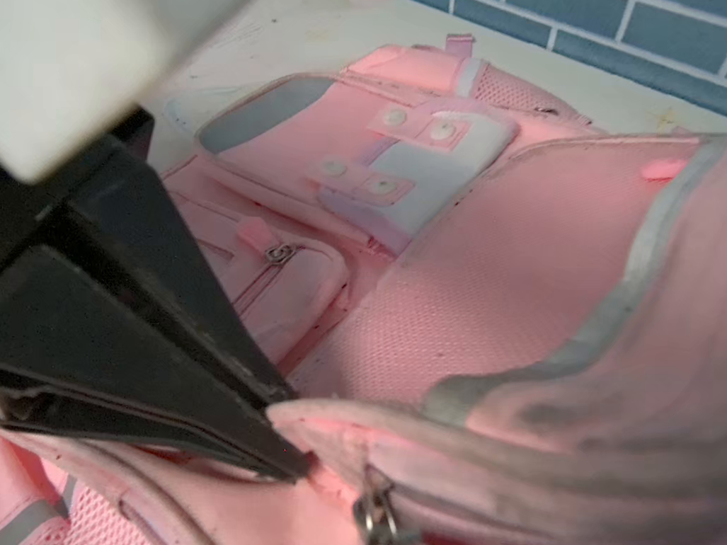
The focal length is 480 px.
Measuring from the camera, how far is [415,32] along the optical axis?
0.519 metres

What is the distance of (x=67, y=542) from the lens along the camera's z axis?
0.148 metres

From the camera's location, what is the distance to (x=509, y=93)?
1.045 feet

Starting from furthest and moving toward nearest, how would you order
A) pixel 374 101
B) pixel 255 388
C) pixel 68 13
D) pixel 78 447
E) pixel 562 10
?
1. pixel 562 10
2. pixel 374 101
3. pixel 78 447
4. pixel 255 388
5. pixel 68 13

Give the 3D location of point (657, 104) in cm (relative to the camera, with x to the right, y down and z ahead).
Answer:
(26.0, -13.7, 43.3)

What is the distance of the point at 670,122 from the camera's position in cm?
41.8

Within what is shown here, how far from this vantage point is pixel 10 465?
0.160m

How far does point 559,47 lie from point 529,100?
23.1cm

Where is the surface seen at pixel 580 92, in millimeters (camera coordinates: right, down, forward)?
(198, -152, 449)

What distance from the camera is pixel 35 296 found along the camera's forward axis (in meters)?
0.093

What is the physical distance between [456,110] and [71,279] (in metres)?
0.256

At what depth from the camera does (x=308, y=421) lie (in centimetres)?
10.2

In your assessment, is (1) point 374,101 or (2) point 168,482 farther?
(1) point 374,101

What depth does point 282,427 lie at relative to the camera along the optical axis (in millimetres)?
107

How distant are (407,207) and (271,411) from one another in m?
0.143

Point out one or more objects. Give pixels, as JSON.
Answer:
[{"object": "metal ring", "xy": [378, 519]}]

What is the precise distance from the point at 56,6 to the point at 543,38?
544 millimetres

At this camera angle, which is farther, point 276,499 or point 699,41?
point 699,41
